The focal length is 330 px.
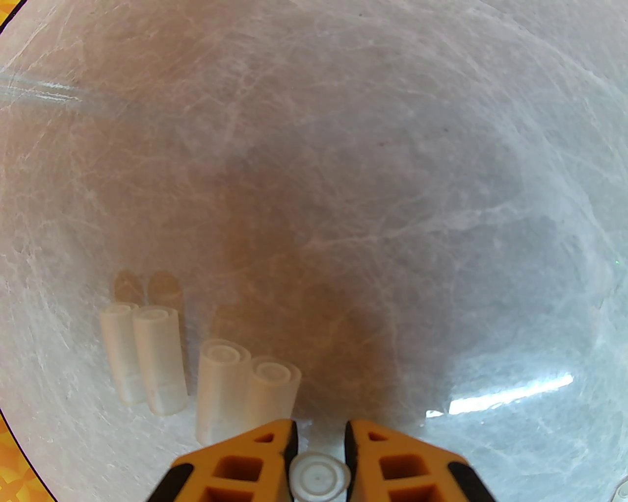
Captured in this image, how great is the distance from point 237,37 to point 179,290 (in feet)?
0.273

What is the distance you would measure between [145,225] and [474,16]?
125mm

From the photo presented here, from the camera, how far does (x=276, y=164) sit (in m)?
0.087

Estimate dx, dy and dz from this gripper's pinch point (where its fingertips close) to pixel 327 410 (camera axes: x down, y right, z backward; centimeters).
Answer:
(0.1, 1.0, -0.5)

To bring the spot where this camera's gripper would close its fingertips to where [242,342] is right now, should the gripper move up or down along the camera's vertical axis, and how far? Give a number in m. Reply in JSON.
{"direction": "up", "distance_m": 0.021}

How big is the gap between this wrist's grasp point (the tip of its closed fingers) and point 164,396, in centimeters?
4.5

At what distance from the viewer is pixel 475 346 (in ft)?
0.278

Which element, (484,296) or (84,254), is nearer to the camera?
(484,296)

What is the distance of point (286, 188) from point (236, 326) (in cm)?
4.4

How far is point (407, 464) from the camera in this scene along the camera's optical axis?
69mm

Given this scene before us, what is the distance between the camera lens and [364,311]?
0.293 ft

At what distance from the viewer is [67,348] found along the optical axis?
4.72 inches

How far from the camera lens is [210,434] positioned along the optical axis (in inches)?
3.87

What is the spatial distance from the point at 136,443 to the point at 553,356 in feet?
0.577

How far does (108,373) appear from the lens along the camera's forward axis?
0.378 feet

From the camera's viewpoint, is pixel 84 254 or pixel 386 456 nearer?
pixel 386 456

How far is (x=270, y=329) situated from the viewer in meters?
0.095

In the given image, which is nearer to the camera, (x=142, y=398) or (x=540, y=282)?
(x=540, y=282)

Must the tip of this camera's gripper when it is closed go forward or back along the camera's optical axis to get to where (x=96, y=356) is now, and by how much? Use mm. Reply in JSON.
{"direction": "forward", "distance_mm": 23}

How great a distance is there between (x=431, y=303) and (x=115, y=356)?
103mm

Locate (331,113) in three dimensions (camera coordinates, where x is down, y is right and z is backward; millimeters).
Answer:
(-40, 5, -81)

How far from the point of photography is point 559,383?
0.264 feet

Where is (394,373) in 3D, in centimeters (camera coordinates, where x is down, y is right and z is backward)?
(3.2, 2.4, -9.1)

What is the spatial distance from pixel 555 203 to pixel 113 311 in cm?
14.3

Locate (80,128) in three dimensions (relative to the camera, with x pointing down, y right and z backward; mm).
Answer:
(-56, -95, -98)
